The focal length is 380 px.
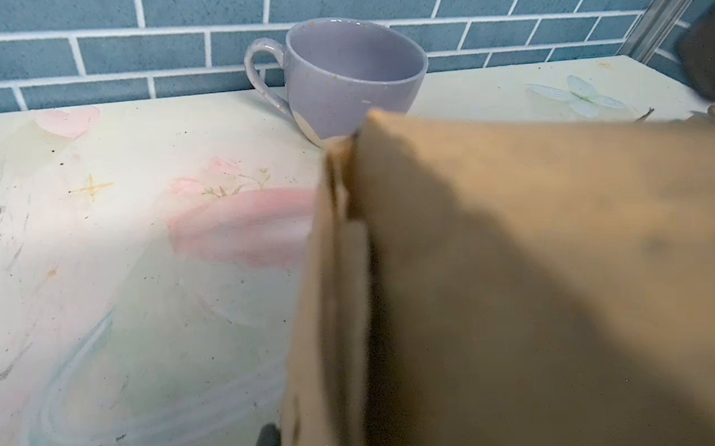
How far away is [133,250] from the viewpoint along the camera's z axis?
0.229m

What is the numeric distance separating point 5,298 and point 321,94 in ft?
0.803

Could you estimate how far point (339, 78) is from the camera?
0.276 metres

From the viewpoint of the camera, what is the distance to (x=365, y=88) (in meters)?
0.282

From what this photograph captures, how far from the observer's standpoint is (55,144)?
0.275m

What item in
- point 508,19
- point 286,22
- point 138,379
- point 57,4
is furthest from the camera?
point 508,19

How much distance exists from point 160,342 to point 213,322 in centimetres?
3.1

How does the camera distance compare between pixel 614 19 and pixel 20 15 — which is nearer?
pixel 20 15

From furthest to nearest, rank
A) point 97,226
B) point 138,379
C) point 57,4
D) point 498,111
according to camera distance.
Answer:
1. point 498,111
2. point 57,4
3. point 97,226
4. point 138,379

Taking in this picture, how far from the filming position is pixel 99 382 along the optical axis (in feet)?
0.568

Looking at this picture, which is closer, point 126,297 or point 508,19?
point 126,297

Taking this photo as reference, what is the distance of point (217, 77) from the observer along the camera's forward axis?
40.8cm

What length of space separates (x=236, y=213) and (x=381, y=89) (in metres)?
0.139

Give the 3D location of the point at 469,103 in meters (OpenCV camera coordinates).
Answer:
(0.125, -0.130, 0.473)

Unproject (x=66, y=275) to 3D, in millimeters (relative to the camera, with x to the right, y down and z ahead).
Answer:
(-181, 31, 205)

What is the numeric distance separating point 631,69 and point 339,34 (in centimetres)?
51.3

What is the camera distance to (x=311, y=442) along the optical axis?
73 mm

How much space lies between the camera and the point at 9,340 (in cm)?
17.3

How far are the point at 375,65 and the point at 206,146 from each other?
17.8 cm

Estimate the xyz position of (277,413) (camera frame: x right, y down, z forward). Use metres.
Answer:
(-0.042, 0.091, 0.189)

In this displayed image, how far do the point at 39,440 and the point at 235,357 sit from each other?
0.318 ft

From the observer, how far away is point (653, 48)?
72.4cm
